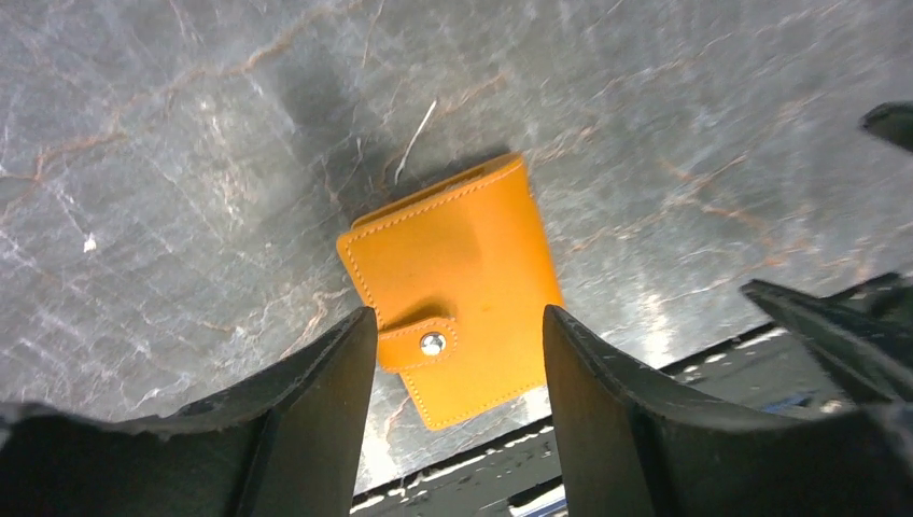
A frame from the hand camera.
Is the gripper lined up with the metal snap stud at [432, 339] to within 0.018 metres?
No
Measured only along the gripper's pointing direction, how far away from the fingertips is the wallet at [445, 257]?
33 millimetres
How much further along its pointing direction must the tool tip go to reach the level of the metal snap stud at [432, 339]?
11 millimetres
